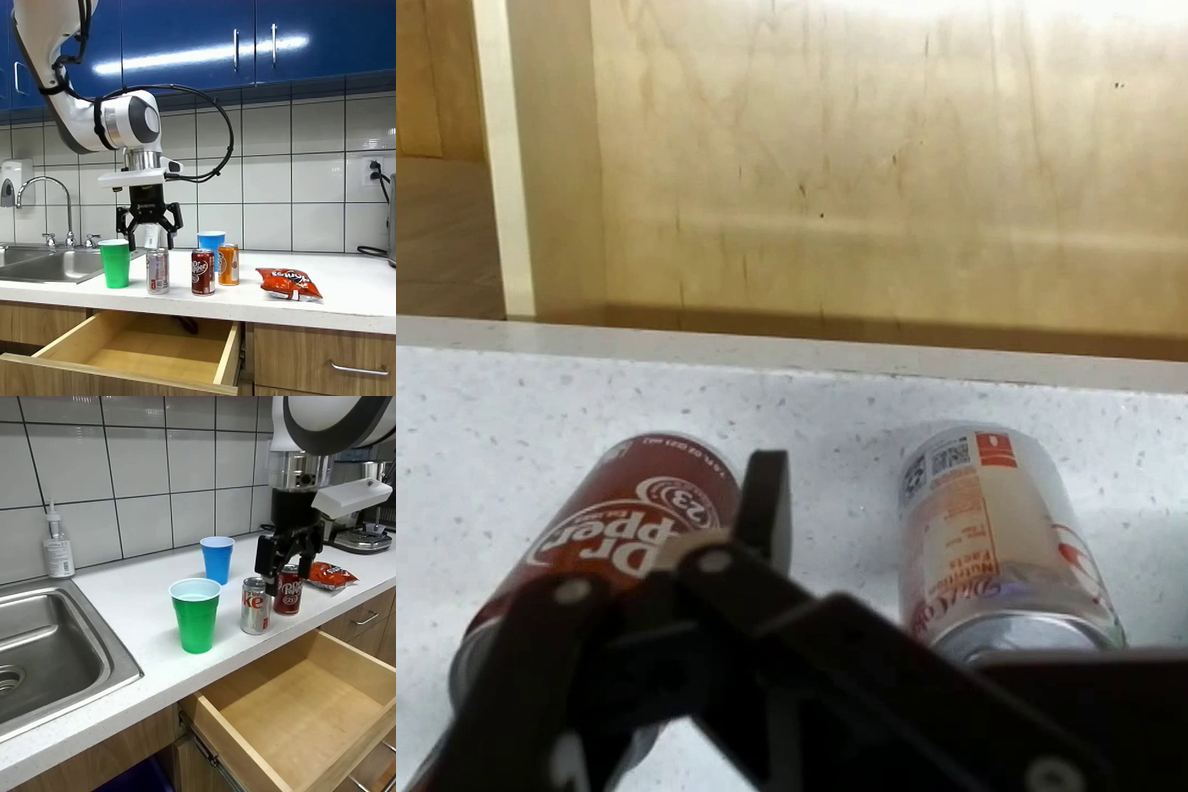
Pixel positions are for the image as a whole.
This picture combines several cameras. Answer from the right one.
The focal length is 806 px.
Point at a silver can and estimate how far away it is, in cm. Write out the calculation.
Location: (998, 540)
Opposite edges: (898, 548), (1081, 530)
Span in pixels = √((1081 − 898)² + (548 − 530)²) = 184 px
Actual span ≈ 5.3 cm
Depth = focal length × actual span / span in pixels = 806 × 5.3 / 184 = 23.2 cm
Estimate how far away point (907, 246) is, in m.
0.414
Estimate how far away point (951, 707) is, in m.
0.080
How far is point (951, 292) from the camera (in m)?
0.421
